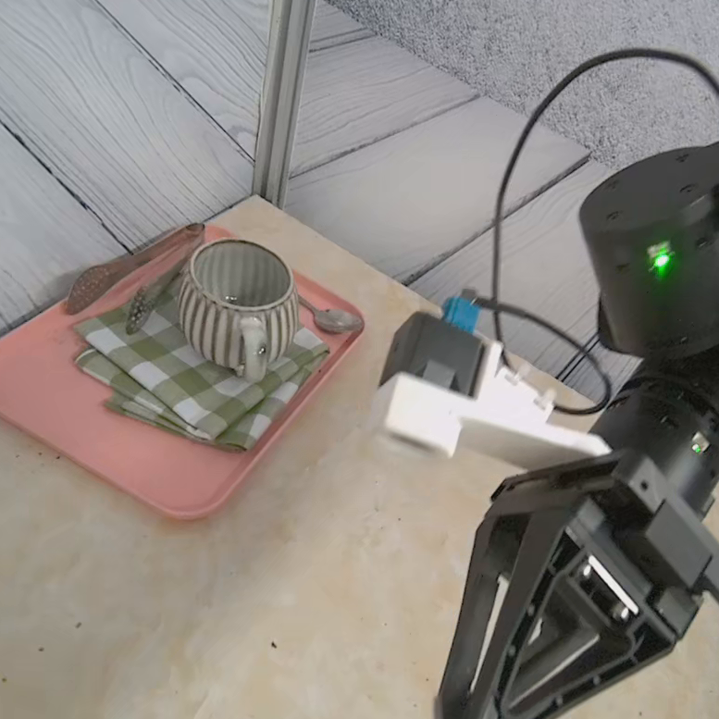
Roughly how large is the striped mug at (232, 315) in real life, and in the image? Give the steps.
Physical span ≈ 10.6 cm
Opposite edges: (209, 360), (267, 249)
Span in the image = √((267 - 209)² + (360 - 249)²) = 125 px
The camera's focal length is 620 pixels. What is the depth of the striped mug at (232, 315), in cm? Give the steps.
Depth = focal length · physical span / span in the image = 620 · 10.6 / 125 = 52.6 cm
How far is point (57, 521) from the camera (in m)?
0.43
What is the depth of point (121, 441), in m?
0.48
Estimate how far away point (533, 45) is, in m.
0.59
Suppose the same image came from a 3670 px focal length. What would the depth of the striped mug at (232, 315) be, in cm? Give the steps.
Depth = focal length · physical span / span in the image = 3670 · 10.6 / 125 = 311.2 cm
